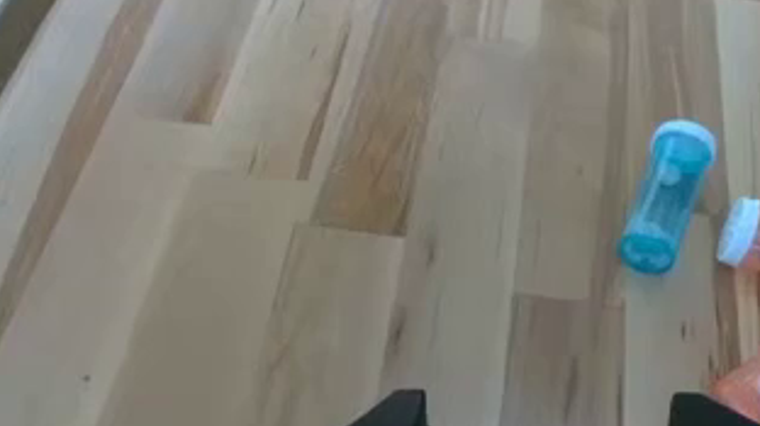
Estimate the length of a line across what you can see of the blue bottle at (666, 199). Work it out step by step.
Real size ≈ 6.7 cm
Endpoints: (642, 272), (692, 122)
Apparent size = √((692 - 642)² + (272 - 122)²) = 158 px
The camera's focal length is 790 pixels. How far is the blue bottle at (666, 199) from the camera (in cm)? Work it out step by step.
Depth = focal length · real size / apparent size = 790 · 6.7 / 158 = 33.5 cm
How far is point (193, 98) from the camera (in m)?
0.342
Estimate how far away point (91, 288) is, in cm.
29.2
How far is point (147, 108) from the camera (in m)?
0.337
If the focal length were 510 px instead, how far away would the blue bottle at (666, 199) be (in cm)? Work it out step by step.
Depth = focal length · real size / apparent size = 510 · 6.7 / 158 = 21.6 cm
